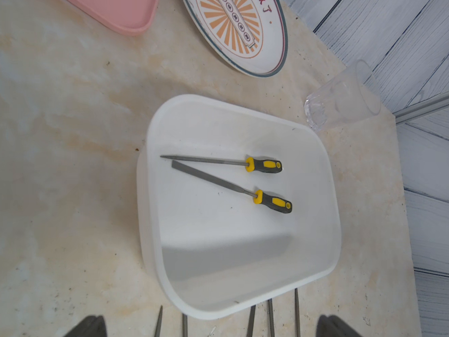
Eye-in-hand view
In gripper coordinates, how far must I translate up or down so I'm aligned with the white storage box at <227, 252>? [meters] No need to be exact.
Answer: Down 0.09 meters.
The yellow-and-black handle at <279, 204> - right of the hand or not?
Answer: Yes.
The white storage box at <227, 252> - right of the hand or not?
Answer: Yes.
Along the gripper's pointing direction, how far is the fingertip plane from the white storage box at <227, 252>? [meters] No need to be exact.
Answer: 0.14 meters.
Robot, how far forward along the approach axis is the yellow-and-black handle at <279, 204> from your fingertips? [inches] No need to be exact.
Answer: 8 inches.
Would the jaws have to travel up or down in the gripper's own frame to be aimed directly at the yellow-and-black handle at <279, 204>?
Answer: Down.
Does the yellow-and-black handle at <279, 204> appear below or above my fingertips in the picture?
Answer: Above.
